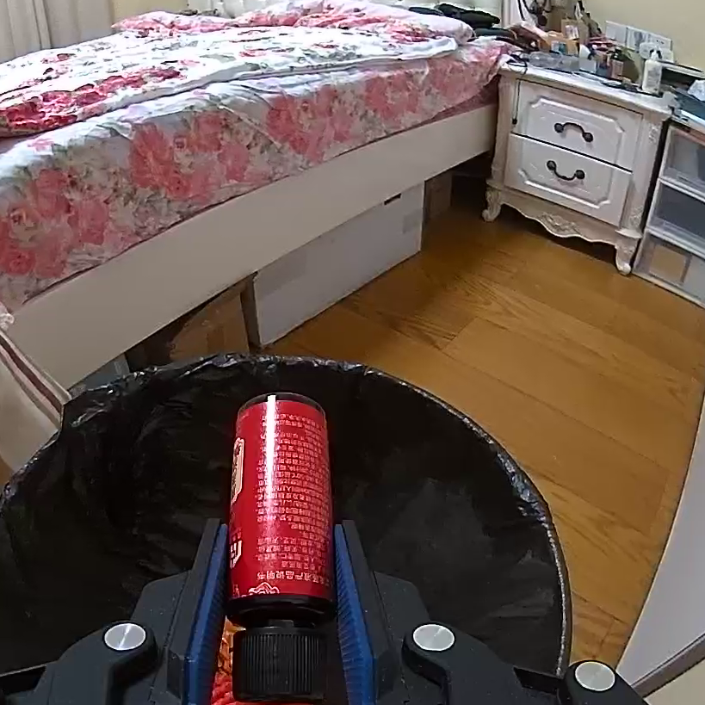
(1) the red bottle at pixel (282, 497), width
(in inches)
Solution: 0.8 inches
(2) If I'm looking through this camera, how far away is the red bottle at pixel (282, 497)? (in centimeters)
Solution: 11.2 centimeters
